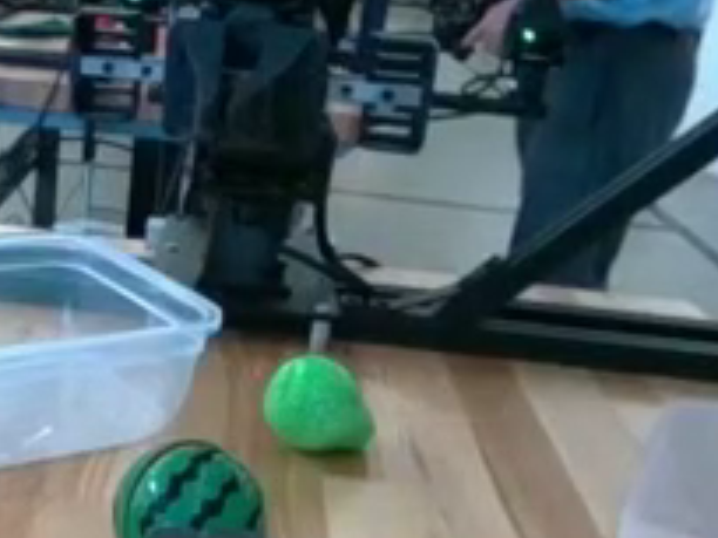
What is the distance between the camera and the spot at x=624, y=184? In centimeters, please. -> Its depth is about 76.3 cm.
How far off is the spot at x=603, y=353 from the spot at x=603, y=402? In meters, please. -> Straight line: 0.066 m.
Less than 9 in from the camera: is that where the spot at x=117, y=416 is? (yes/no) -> no
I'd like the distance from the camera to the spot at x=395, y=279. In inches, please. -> 33.9 in, roughly.
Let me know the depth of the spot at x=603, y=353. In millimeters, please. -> 802 mm or so.
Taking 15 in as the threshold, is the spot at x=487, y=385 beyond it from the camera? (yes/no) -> yes
